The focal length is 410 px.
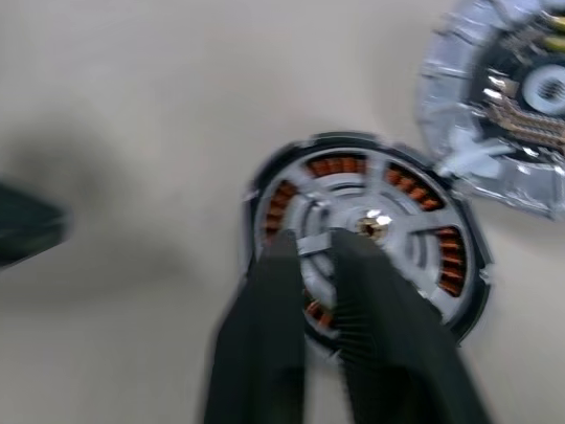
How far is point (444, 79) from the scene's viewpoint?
0.515ft

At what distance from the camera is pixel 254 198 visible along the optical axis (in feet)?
0.46

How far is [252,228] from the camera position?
13.7 centimetres

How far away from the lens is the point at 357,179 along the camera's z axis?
0.514ft

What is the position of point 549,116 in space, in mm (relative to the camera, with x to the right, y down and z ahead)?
(95, -34, 149)

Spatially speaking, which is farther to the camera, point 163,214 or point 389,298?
point 163,214

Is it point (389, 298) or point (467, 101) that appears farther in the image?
point (467, 101)

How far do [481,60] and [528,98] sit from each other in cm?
2.2

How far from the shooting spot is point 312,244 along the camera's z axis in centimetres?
13.5

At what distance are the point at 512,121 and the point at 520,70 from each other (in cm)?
1.8

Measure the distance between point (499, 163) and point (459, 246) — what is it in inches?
1.35

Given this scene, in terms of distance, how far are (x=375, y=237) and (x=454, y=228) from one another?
0.03 metres

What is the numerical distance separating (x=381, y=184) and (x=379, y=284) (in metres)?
0.09

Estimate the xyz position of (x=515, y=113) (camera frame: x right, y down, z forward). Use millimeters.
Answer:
(85, -36, 152)

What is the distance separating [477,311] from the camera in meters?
0.14

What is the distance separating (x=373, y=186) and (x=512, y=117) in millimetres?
56

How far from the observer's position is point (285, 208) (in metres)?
0.14

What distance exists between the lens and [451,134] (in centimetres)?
15.9

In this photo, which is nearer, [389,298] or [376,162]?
[389,298]

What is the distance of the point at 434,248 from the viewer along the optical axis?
0.15 metres

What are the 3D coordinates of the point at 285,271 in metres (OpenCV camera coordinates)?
(0.000, 0.011, 0.078)
